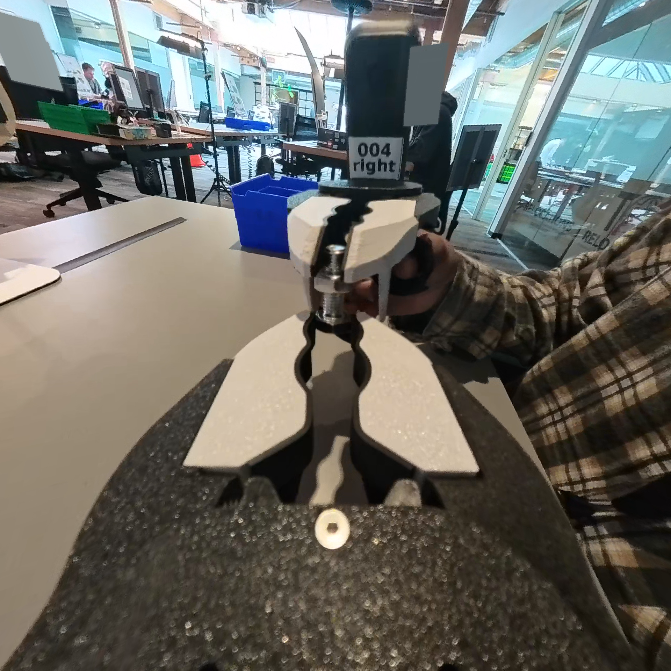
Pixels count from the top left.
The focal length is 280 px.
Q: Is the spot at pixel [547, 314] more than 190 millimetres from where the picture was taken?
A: Yes.
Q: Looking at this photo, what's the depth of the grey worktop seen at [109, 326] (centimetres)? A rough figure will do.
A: 31 centimetres.
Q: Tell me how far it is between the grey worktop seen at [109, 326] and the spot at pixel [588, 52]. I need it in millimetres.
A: 4638 millimetres.
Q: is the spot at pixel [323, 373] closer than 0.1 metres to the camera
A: No.
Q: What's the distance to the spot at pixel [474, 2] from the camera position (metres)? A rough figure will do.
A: 3.96 metres.
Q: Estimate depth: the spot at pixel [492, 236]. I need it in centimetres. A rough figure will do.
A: 389 centimetres.
